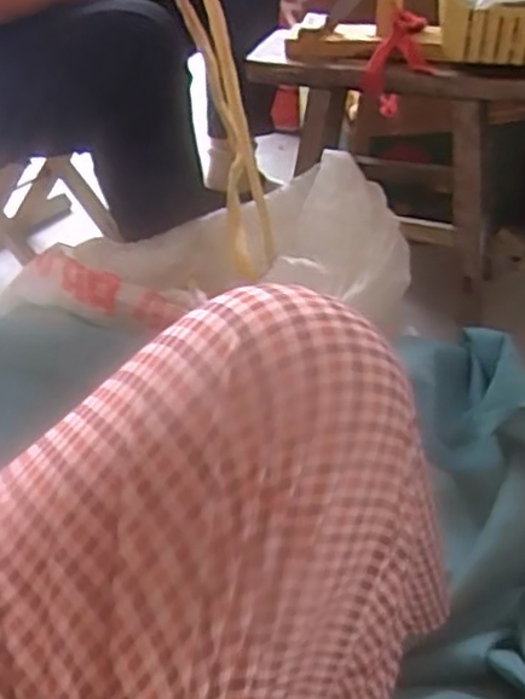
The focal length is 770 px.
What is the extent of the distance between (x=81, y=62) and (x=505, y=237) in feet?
2.318

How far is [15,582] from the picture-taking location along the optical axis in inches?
11.39

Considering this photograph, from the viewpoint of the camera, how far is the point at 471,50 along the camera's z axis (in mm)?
810

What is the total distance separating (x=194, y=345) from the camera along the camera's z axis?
0.310m

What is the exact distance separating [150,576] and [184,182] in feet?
2.296

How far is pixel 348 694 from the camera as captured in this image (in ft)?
1.154

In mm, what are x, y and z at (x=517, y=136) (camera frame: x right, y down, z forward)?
(386, -324, 1165)

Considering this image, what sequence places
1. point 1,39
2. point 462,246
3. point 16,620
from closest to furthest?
1. point 16,620
2. point 1,39
3. point 462,246

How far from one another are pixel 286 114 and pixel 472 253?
2.455 ft

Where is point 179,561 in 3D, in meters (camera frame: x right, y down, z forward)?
(-0.030, 0.077, 0.280)

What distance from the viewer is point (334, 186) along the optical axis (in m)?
0.823

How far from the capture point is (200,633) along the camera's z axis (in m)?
0.276

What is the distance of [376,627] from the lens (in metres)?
0.339

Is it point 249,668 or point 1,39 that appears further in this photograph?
point 1,39

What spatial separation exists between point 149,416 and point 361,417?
0.268 ft

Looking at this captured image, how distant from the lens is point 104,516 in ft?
0.948

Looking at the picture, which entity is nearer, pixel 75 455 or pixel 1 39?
pixel 75 455

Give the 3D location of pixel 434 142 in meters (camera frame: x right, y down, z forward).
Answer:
(0.247, -0.298, 1.101)

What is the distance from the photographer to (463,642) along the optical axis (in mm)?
615

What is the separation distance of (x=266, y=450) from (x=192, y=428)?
0.095 ft

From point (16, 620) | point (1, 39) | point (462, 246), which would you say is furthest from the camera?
point (462, 246)

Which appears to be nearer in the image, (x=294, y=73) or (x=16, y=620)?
(x=16, y=620)

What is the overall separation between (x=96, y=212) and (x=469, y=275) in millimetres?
577
